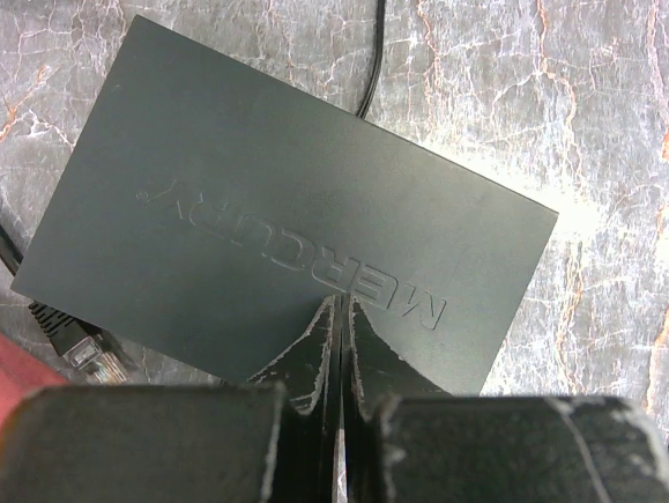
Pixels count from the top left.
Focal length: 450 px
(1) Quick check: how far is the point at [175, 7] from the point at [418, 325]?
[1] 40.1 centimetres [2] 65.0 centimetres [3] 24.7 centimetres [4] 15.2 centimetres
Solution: 4
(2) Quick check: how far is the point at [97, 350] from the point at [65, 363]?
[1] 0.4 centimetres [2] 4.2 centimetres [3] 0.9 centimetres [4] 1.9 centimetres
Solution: 4
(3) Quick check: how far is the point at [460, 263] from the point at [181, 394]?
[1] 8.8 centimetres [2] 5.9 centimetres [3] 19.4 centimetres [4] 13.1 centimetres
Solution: 4
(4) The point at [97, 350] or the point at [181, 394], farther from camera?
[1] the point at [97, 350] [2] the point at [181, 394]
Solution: 1
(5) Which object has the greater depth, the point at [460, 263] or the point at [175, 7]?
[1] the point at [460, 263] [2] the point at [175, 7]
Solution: 2
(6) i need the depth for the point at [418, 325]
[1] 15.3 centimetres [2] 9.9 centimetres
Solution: 1
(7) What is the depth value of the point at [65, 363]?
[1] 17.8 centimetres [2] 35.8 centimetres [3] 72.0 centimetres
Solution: 1
